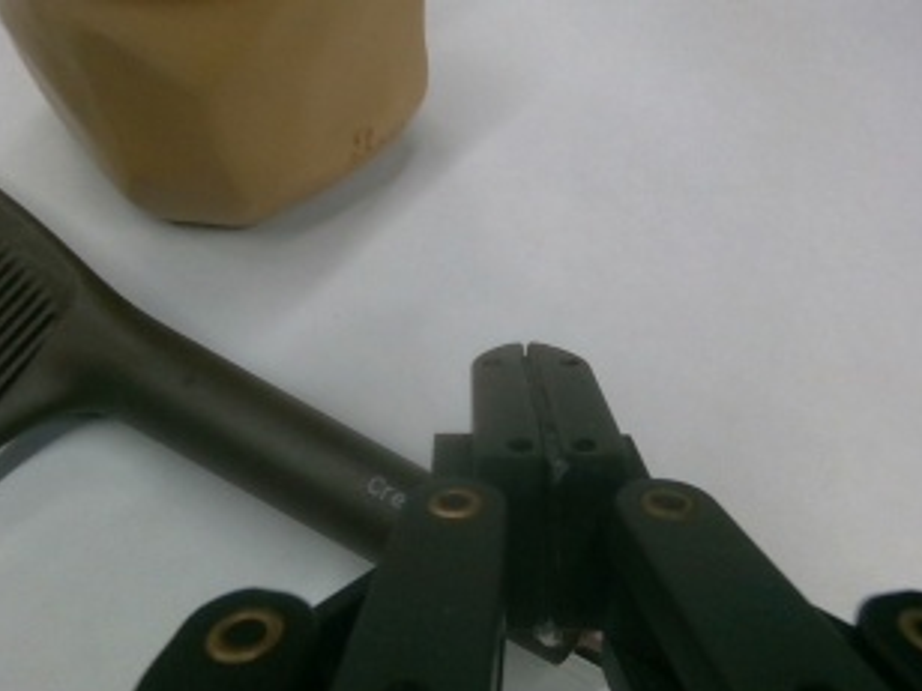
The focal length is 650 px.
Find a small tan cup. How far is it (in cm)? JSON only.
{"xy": [229, 100], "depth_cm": 11.2}
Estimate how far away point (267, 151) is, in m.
0.126
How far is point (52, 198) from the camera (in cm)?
14.0
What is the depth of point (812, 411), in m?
0.165
